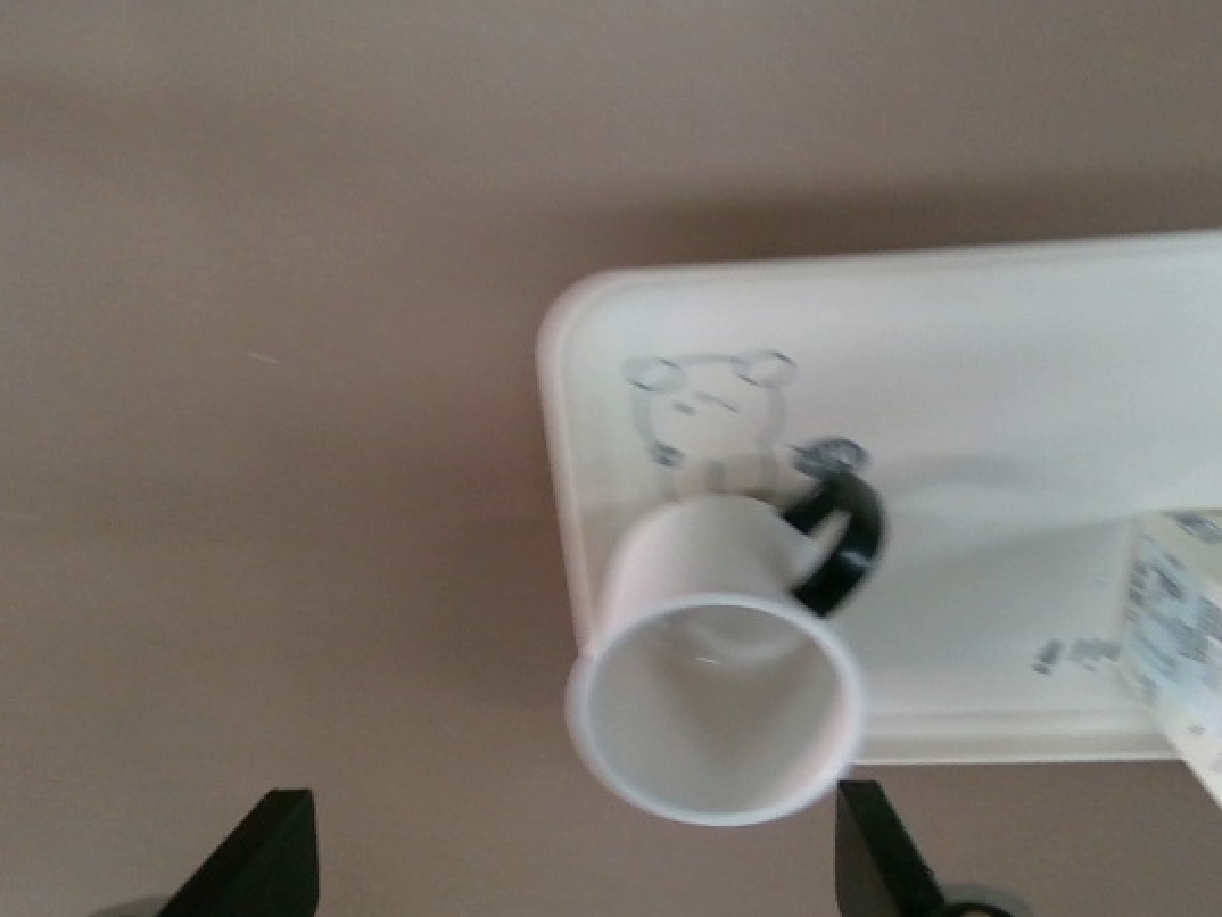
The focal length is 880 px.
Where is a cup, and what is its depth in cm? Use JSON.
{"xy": [713, 701], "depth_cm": 36.3}
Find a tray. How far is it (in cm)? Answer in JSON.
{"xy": [1027, 394], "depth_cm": 32.2}
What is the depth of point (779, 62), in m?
0.29
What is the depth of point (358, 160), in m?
0.31
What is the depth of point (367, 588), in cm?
38.4
